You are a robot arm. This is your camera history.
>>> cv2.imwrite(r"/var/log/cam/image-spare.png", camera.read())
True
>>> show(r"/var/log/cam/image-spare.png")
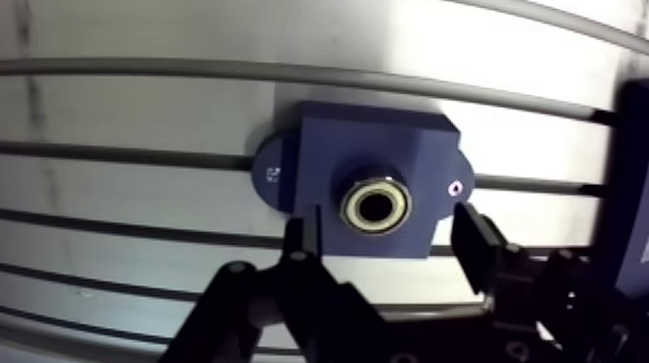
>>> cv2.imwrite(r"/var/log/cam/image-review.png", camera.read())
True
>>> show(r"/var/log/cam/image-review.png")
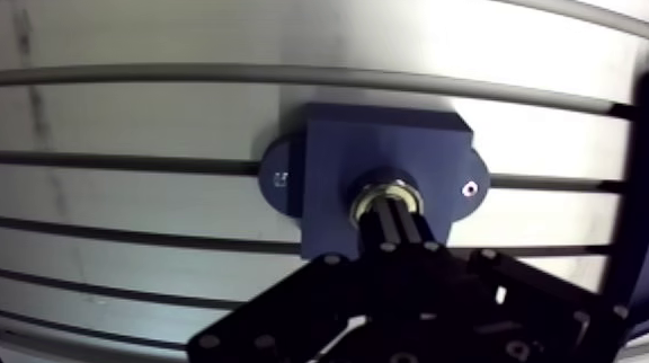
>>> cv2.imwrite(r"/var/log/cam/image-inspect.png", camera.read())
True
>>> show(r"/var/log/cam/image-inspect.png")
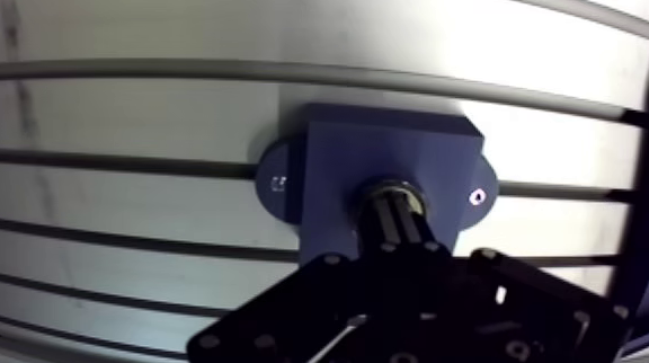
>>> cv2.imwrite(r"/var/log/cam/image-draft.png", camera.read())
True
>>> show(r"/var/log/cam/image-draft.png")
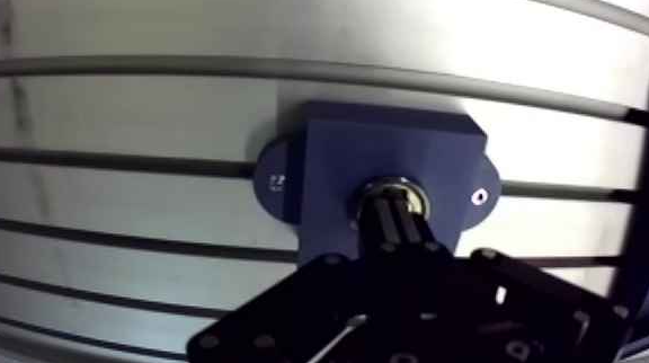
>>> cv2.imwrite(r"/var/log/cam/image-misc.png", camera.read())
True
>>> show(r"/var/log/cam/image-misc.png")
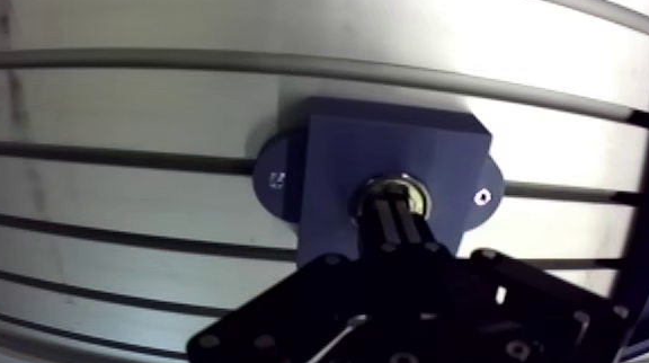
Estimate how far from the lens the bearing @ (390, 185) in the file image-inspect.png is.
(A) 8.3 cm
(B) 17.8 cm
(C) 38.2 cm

B

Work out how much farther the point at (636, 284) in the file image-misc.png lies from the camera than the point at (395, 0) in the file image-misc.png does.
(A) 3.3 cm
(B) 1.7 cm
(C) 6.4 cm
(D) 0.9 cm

C

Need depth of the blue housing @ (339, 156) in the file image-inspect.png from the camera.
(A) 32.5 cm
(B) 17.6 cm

B

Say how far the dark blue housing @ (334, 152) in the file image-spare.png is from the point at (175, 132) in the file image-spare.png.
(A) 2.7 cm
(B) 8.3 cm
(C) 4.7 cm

B

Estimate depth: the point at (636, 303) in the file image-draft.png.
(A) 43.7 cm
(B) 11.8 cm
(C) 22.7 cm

C

